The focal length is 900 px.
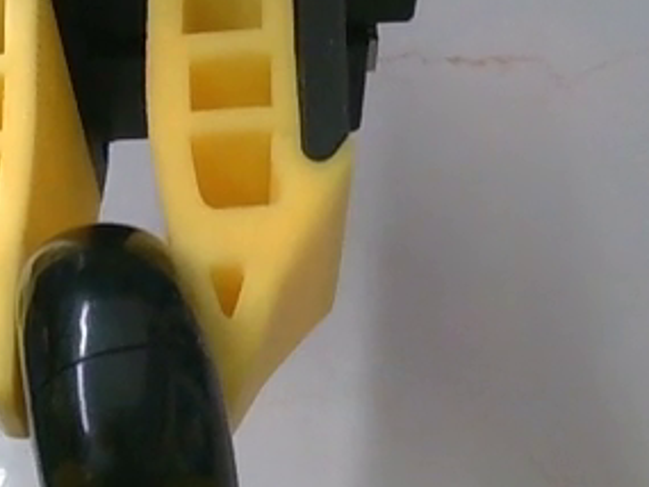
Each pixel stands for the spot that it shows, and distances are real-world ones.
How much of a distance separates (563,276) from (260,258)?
29.0 cm

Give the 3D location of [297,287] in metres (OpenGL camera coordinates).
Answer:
(-0.004, -0.005, -0.109)

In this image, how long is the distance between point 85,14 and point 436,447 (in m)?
0.22

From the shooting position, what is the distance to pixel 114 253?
9.3 cm

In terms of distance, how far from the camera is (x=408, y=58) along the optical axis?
0.47m

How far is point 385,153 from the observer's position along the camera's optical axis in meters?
0.42

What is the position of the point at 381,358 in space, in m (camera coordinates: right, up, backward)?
(0.020, -0.043, -0.344)

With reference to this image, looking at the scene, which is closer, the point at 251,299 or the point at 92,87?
the point at 251,299

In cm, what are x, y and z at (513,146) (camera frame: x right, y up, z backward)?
(8.5, 4.4, -42.7)

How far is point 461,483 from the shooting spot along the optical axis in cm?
31.4

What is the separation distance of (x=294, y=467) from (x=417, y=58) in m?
0.24

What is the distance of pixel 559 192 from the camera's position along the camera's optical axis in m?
0.41

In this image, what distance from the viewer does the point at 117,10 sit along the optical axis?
0.496 feet

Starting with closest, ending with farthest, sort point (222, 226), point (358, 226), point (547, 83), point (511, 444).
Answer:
point (222, 226), point (511, 444), point (358, 226), point (547, 83)

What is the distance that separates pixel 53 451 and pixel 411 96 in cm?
38.0

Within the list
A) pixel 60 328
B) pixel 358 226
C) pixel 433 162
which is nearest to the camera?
pixel 60 328

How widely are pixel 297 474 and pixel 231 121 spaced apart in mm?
220

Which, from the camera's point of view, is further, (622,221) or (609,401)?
(622,221)

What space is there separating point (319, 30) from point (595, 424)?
0.836ft

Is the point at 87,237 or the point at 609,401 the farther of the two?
the point at 609,401

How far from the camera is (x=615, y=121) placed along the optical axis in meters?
0.44

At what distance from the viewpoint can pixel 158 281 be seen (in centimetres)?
9.2

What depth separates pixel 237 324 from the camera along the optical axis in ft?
0.34
